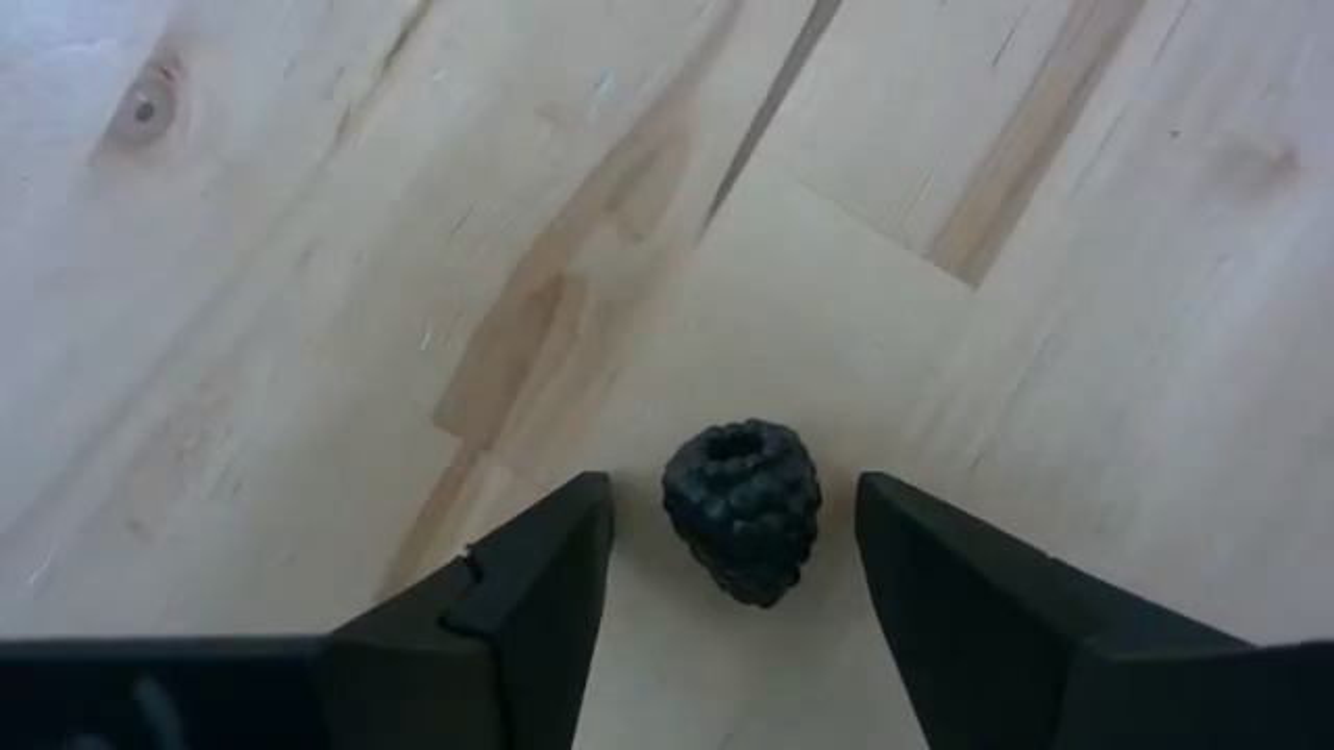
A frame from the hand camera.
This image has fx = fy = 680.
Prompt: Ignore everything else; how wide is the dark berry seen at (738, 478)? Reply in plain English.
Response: To grasp the dark berry seen at (738, 478), the gripper must open about 2.1 centimeters.

